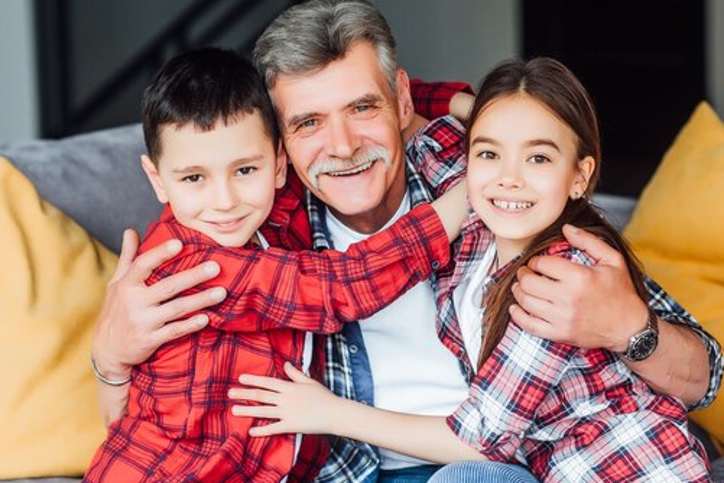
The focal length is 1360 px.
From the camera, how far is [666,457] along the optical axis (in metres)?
1.86

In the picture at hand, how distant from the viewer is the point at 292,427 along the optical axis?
1.95 m

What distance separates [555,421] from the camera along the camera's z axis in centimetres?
190

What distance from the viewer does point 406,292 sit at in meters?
2.12

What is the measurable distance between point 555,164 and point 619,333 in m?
0.25

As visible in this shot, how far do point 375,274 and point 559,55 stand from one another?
4263 mm

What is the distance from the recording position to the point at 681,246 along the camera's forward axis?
2.51 m

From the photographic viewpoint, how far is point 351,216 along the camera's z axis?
2152 millimetres

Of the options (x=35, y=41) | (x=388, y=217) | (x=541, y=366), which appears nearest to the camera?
(x=541, y=366)

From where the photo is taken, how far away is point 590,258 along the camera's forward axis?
6.20ft

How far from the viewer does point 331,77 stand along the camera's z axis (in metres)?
2.05

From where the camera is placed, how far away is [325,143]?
2.05 meters

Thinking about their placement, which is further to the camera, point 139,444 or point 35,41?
point 35,41

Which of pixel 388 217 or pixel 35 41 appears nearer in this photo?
pixel 388 217

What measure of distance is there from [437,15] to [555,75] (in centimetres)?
429

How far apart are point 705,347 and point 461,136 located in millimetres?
508

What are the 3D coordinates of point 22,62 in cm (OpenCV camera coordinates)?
(-141, -74, 561)

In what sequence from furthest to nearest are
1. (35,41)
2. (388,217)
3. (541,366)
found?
(35,41), (388,217), (541,366)

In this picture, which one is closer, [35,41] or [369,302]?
[369,302]

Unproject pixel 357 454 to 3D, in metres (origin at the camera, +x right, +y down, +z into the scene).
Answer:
(-0.01, 0.33, 2.09)

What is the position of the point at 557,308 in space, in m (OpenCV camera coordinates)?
(0.26, 0.09, 1.80)

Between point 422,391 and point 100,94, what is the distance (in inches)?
149

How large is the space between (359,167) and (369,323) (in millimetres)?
250
